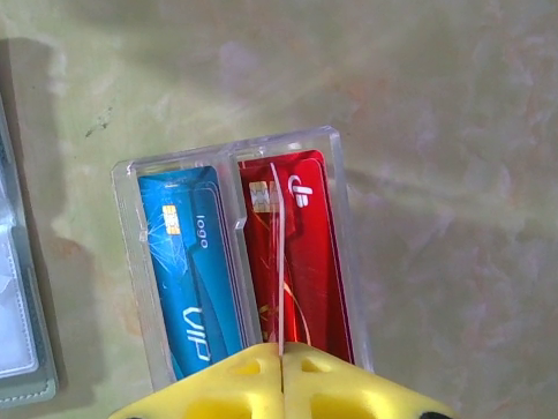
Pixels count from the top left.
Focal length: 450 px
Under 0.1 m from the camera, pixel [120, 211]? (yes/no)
no

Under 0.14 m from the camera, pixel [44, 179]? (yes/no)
no

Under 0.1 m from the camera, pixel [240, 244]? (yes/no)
no

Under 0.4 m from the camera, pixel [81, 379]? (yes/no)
yes

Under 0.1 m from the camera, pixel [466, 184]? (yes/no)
no

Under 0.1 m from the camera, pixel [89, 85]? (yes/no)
no

